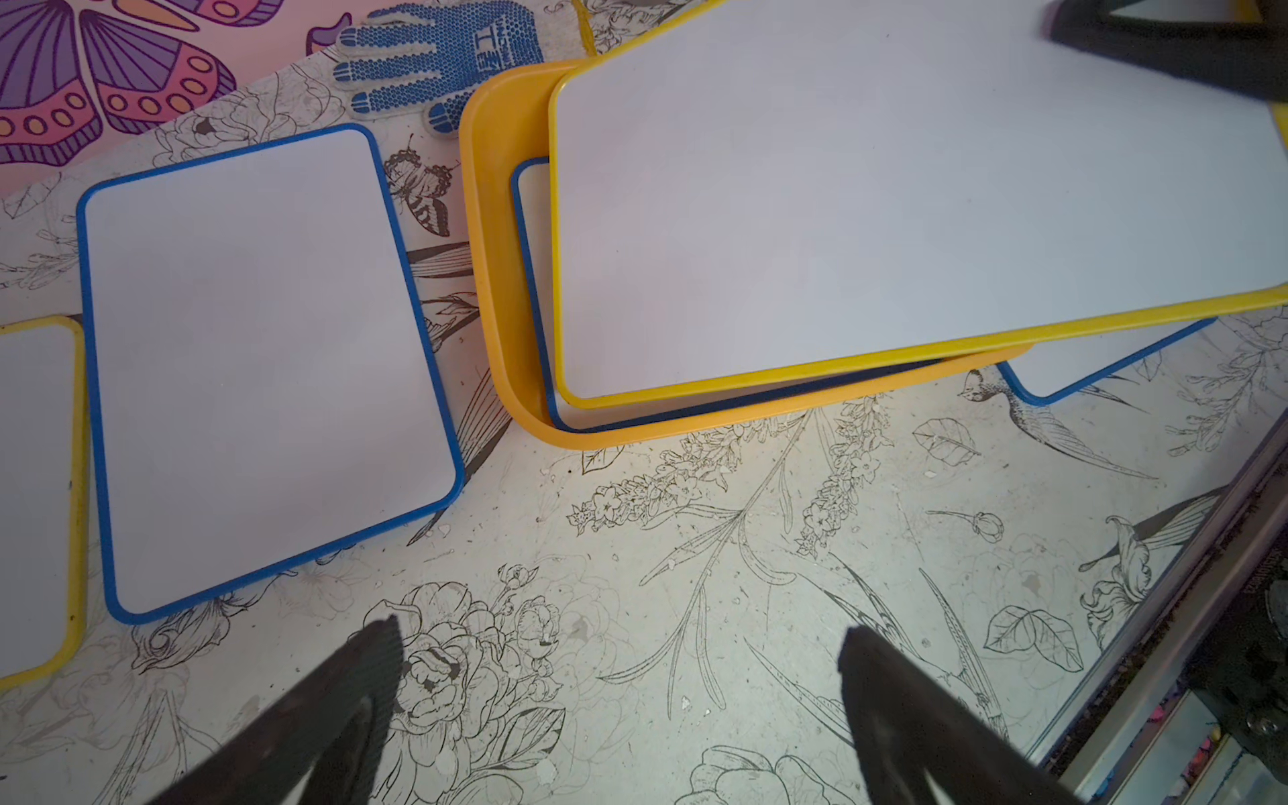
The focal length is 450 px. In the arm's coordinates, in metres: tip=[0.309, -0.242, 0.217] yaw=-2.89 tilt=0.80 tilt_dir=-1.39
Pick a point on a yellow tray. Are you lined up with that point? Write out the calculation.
Yellow tray: at (503, 124)
Spot straight below the gripper: (601, 589)
Offset right in the image ≈ -0.072 m
Offset up in the image ≈ 0.289 m
Image right, in the arm's axes = (cos(yaw), sin(yaw)) = (cos(-2.89), sin(-2.89)) = (-0.969, -0.249)
Image up, in the arm's axes = (-sin(yaw), cos(yaw)) = (0.249, -0.969)
Move = offset right × image right + offset up × image up = -0.072 × (-0.969, -0.249) + 0.289 × (0.249, -0.969) = (0.142, -0.262) m
Target = tip + move = (0.309, -0.242) + (0.142, -0.262) = (0.451, -0.504) m
Length of the move = √(0.142² + (-0.262)²) = 0.298 m
Lined up (within 0.02 m)? 0.298 ≥ 0.02, so no
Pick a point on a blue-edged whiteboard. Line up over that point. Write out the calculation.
Blue-edged whiteboard: at (275, 440)
Spot straight below the gripper: (601, 589)
Offset right in the image ≈ -0.214 m
Offset up in the image ≈ 0.088 m
Image right, in the arm's axes = (cos(yaw), sin(yaw)) = (cos(-2.89), sin(-2.89)) = (-0.969, -0.249)
Image up, in the arm's axes = (-sin(yaw), cos(yaw)) = (0.249, -0.969)
Move = offset right × image right + offset up × image up = -0.214 × (-0.969, -0.249) + 0.088 × (0.249, -0.969) = (0.229, -0.032) m
Target = tip + move = (0.309, -0.242) + (0.229, -0.032) = (0.538, -0.274) m
Length of the move = √(0.229² + (-0.032)²) = 0.231 m
Lined up before moving (within 0.02 m)? 0.231 ≥ 0.02, so no
